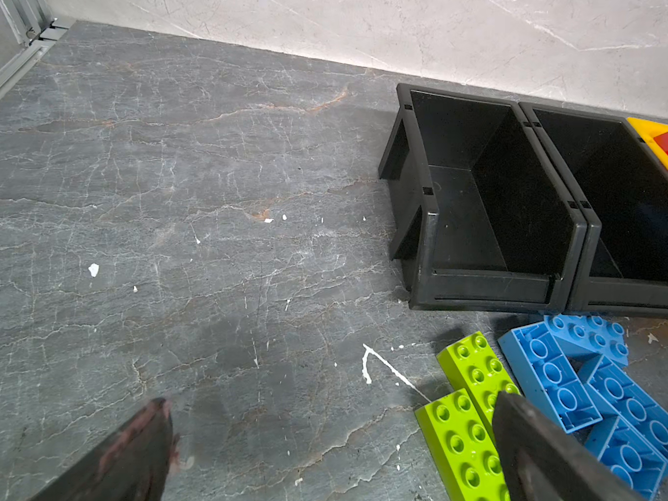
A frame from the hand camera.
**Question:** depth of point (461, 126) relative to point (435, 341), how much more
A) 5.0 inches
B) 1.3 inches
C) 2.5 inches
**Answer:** C

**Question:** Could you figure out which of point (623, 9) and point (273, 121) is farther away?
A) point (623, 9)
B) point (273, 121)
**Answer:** A

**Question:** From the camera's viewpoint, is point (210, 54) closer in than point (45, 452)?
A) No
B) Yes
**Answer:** A

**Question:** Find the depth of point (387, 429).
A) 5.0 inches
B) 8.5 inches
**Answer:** B

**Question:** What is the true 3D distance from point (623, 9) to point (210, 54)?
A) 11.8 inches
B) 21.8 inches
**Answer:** B

